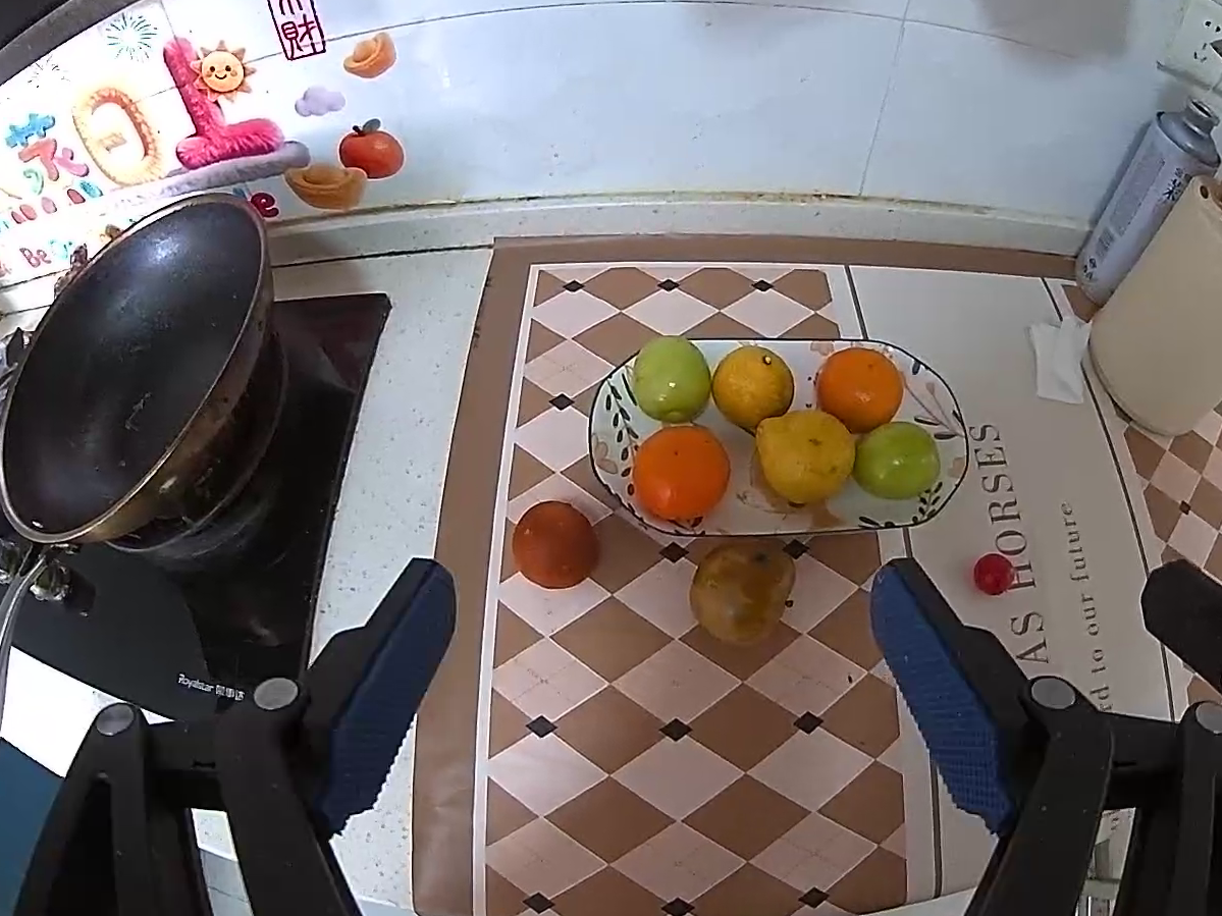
Query: In the camera's image, would moving the black wok straight to the left head it toward the brownish-yellow fruit at (743,591)?
Result: No.
Query: Which half of the photo could you skip when looking for the black wok, right or left?
Result: Right.
Query: If the picture loses rows of pixels from its bottom, does the brownish-yellow fruit at (743,591) outlast the black wok?
Result: No.
Query: Reading the photo row by row from the top, which of the black wok or the dark red fruit at (555,541) would you reach first?
Result: The black wok.
Query: If a robot asked for the item further right, in the camera's view, chose wrongly, which did it take, the dark red fruit at (555,541) or the brownish-yellow fruit at (743,591)?
Result: The dark red fruit.
